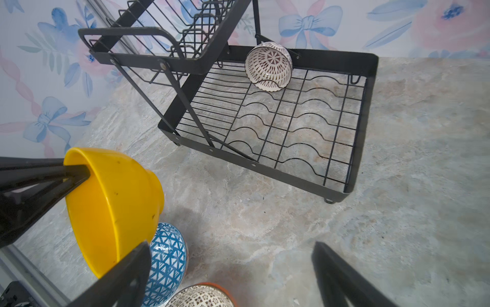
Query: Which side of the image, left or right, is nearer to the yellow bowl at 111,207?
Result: left
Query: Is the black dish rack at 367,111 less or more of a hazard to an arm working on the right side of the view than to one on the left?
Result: more
